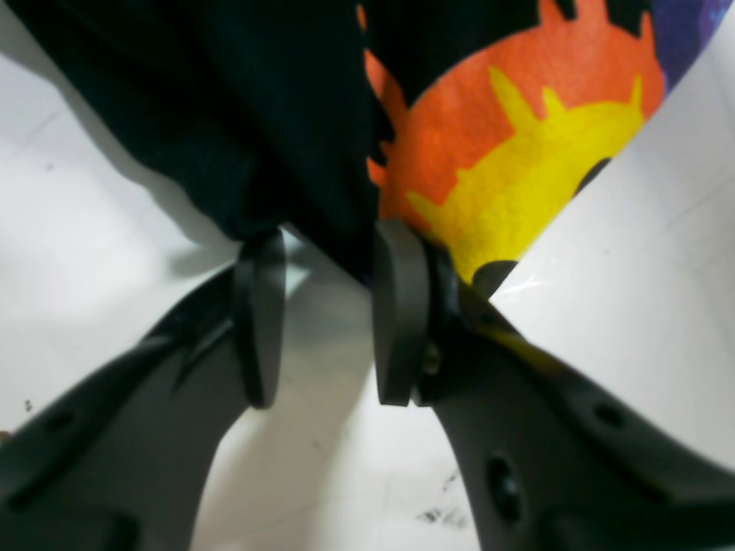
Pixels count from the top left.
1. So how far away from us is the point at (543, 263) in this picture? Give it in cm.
Around 12.5 cm.
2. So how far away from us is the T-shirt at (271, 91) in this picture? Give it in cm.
Around 9.4 cm.
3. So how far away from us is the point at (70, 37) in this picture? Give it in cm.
Around 9.5 cm.
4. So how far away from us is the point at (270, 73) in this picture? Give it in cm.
Around 9.3 cm.
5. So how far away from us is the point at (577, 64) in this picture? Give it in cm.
Around 8.4 cm.
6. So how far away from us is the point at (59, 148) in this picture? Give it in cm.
Around 9.8 cm.
